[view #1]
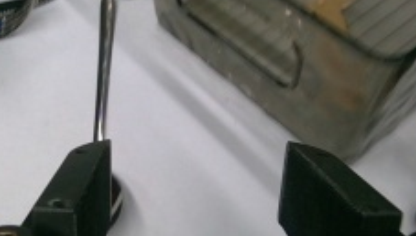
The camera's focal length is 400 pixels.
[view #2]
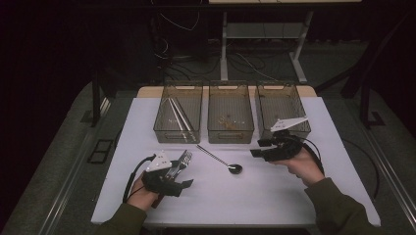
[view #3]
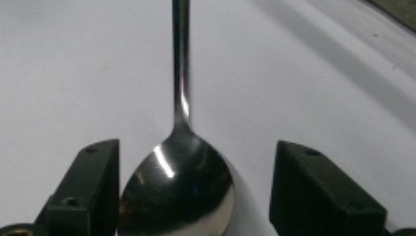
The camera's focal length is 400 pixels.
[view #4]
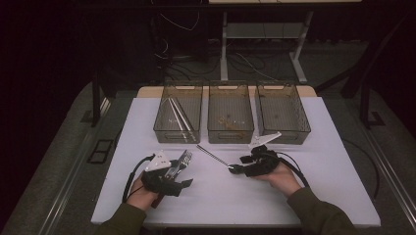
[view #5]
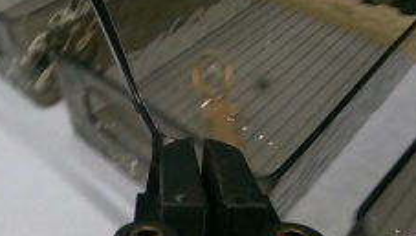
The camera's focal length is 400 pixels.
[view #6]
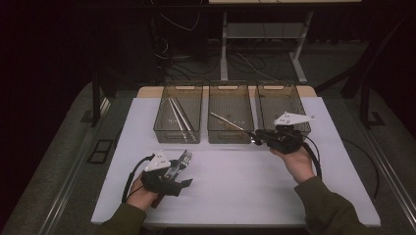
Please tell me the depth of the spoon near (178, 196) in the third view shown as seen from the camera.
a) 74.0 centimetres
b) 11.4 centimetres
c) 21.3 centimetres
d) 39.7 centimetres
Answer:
b
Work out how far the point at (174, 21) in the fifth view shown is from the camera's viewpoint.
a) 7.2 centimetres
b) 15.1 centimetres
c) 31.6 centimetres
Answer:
c
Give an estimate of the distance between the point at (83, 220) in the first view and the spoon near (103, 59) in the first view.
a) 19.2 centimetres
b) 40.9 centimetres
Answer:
a
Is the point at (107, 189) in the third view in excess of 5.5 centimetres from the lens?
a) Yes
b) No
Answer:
a
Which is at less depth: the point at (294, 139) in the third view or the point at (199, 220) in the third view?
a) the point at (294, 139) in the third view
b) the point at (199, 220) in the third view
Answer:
b
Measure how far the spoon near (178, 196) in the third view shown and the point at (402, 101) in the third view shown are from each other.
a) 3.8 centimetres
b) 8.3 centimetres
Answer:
b
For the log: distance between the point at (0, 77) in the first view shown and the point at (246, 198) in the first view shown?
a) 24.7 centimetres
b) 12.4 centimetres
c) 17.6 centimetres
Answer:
c
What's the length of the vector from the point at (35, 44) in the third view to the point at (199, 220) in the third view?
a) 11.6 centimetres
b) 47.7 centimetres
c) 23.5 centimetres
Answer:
a
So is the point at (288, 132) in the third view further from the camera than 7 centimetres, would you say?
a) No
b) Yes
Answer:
b
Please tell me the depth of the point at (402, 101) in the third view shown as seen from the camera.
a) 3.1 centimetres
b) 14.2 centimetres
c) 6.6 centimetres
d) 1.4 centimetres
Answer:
b
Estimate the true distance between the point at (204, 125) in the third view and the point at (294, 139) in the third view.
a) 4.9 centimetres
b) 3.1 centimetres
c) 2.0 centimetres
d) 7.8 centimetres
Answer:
b
